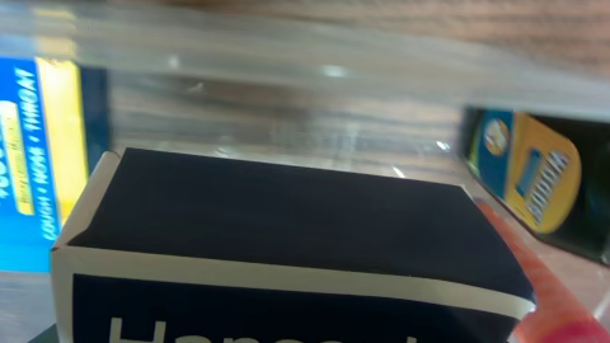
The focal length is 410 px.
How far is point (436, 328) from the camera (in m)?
0.057
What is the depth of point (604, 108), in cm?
19.3
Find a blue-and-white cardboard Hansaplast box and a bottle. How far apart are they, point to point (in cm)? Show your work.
Blue-and-white cardboard Hansaplast box: pixel (250, 272), depth ≈ 5.3 cm
Bottle: pixel (578, 174), depth ≈ 13.0 cm
Difference in the image plane ≈ 10.1 cm
Depth difference = 13.0 - 5.3 = 7.7 cm
Total distance = √(difference in the image plane² + depth difference²) = √(10.1² + 7.7²) = 12.7 cm
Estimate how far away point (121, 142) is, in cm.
18.8
